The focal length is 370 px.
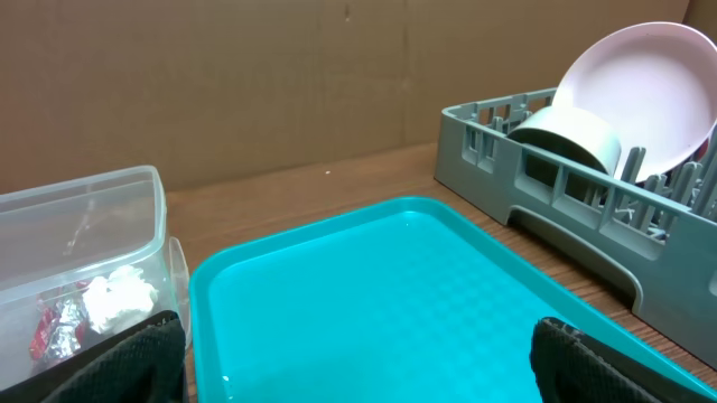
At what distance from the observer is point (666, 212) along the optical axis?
0.966 feet

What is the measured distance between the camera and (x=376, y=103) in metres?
0.62

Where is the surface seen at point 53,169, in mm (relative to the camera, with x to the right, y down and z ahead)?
(-437, -48, 513)

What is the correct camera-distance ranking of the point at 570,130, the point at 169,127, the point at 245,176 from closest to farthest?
the point at 570,130
the point at 169,127
the point at 245,176

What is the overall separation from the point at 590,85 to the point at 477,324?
354mm

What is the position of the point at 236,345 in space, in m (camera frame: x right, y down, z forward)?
(-0.102, 0.119, 0.302)

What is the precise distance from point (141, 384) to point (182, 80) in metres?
0.53

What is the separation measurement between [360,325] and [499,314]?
12.2 centimetres

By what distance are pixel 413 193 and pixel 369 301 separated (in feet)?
0.73

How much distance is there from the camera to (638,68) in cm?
42.2

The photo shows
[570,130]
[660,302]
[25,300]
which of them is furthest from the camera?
[570,130]

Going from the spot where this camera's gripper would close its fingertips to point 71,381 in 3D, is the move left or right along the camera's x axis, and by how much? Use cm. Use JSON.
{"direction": "left", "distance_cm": 4.7}

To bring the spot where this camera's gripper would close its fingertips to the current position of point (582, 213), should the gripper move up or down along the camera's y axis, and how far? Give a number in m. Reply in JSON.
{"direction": "up", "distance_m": 0.024}

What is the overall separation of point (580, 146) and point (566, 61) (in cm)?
48.2

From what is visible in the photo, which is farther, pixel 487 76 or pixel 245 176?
pixel 487 76

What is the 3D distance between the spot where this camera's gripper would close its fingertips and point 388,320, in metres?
0.23

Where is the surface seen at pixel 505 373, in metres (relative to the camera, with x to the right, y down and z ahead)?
(0.107, 0.125, 0.266)

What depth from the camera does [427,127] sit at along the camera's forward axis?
678mm

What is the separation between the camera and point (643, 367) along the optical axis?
0.218 feet

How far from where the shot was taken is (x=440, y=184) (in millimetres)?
542

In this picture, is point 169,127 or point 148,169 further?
point 169,127

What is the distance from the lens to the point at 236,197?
54.4 cm

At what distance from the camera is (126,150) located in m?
0.53

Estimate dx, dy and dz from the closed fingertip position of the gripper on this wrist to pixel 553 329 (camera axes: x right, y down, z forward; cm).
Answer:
(4.7, -0.3, -0.9)

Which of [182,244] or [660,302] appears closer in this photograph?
[660,302]

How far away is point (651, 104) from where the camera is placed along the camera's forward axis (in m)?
0.41

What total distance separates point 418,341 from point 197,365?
0.562 feet
